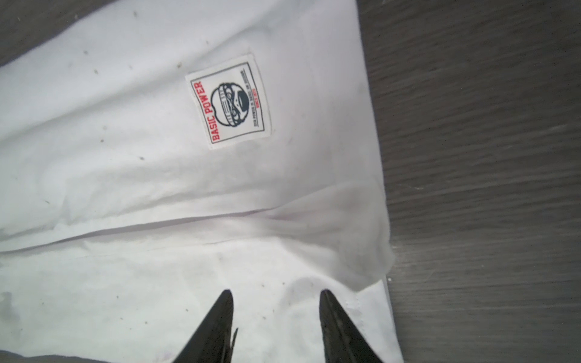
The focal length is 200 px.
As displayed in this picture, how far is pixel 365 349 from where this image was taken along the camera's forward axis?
60mm

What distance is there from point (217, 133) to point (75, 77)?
10.6 centimetres

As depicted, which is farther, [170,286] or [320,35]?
[170,286]

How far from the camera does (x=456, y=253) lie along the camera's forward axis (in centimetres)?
10.9

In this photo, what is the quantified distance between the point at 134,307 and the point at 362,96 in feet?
0.77

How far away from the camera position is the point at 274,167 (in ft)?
0.40

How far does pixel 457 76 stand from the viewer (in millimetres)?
94

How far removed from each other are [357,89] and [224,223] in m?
0.10

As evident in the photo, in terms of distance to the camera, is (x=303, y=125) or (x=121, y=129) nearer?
(x=303, y=125)

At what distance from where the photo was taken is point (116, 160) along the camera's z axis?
0.461 feet

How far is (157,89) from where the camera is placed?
12.5 centimetres

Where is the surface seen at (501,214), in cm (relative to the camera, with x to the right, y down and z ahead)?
(10.9, 1.5, 10.0)

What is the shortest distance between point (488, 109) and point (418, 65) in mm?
36

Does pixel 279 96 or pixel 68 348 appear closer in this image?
pixel 279 96

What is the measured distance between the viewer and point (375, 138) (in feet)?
0.35

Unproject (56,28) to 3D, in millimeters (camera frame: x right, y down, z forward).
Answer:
(-147, -95, 133)

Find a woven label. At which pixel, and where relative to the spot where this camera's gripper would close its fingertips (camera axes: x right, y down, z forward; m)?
(231, 100), offset (-0.028, -0.095, 0.023)

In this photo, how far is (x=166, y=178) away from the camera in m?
0.14
